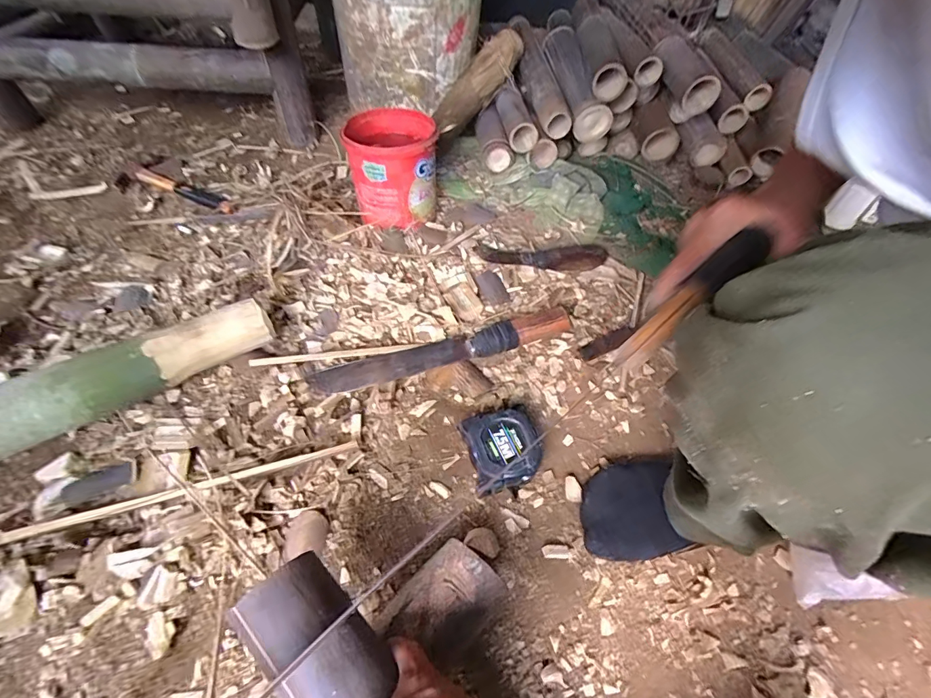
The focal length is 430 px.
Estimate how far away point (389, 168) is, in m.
0.643
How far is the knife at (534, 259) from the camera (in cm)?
70.7
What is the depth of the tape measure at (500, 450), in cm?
48.9
